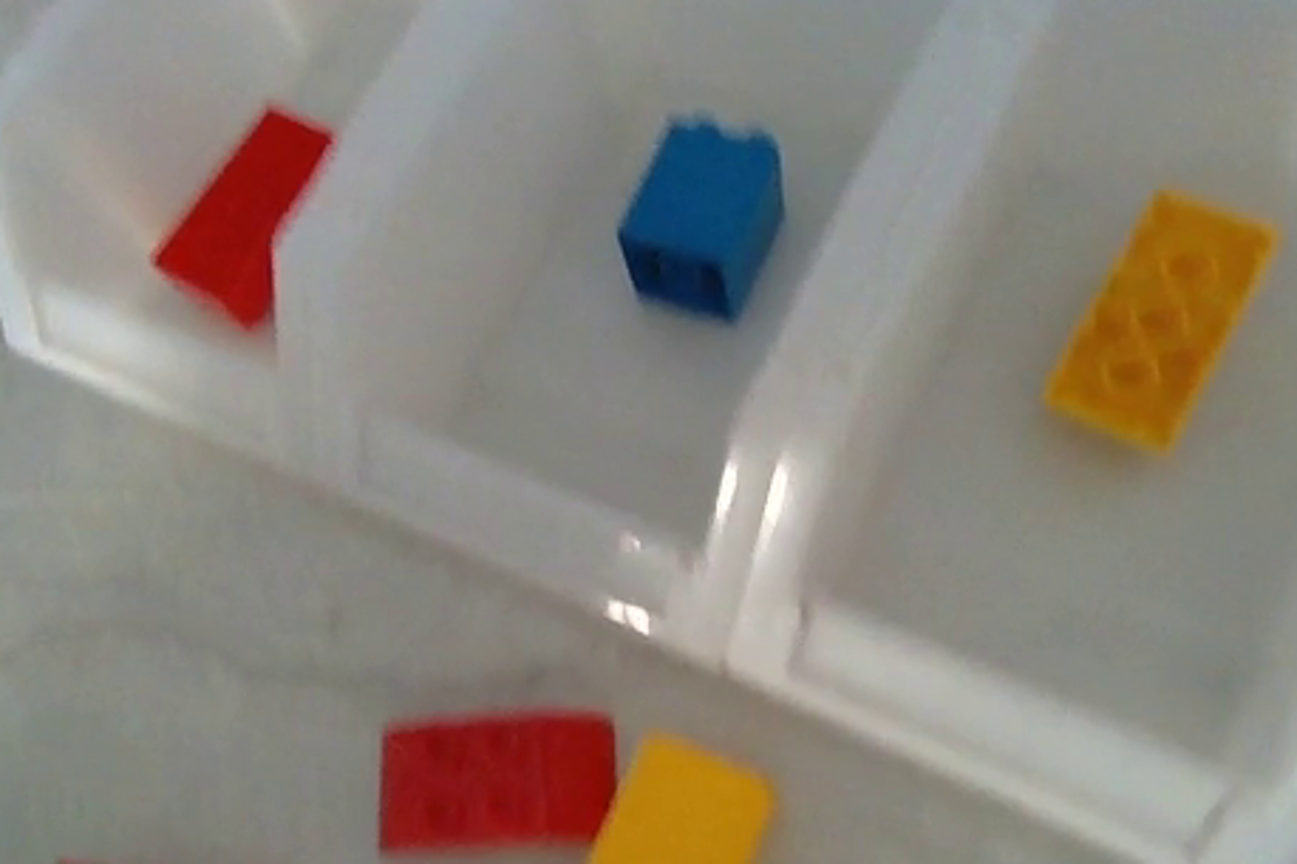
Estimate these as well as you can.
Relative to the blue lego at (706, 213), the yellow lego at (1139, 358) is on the right in the image.
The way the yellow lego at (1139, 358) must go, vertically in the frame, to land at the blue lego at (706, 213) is up.
